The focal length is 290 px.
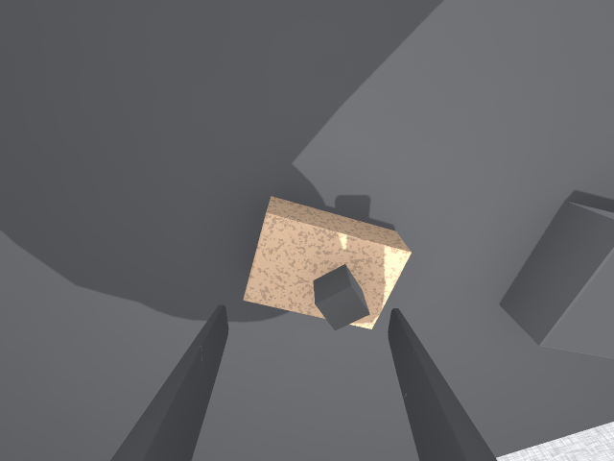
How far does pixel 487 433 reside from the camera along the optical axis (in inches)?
9.89

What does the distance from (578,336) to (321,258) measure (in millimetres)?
148

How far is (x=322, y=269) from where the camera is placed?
0.478 ft

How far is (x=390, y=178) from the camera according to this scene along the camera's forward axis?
0.507ft

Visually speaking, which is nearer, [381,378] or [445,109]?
[445,109]

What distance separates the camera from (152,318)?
19.0 centimetres

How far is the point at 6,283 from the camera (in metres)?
0.177

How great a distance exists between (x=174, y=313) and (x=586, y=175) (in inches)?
10.12

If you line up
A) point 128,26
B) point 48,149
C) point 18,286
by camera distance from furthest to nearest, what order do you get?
point 18,286, point 48,149, point 128,26

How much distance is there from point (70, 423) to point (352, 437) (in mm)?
234

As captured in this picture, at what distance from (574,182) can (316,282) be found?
15.3 cm

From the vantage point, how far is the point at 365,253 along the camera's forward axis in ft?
0.467

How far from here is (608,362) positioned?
217 millimetres

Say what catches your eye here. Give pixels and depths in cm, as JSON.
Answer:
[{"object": "box", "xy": [318, 252], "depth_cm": 14.1}, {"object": "block", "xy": [340, 298], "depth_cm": 13.0}]

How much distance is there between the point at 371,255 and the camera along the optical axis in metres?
0.143

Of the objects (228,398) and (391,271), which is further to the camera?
(228,398)

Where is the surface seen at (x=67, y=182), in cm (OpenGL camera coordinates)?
(-12.7, 2.5, -15.2)

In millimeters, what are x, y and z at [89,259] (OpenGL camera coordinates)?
(-130, -17, -171)
